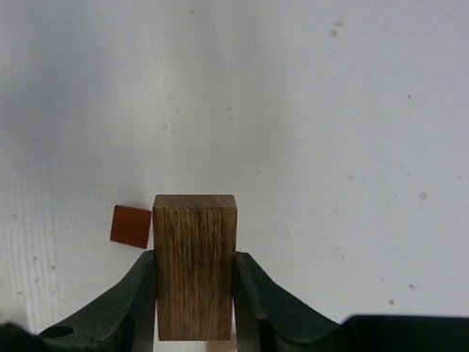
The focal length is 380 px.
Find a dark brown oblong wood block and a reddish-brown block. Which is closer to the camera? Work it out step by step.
Dark brown oblong wood block: at (193, 225), depth ≈ 13.6 cm
Reddish-brown block: at (130, 222), depth ≈ 29.6 cm
Compare the depths: 13.6 < 29.6
Closer to the camera: dark brown oblong wood block
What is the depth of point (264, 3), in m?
0.324
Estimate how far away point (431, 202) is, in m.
0.355
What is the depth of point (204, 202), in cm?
14.0
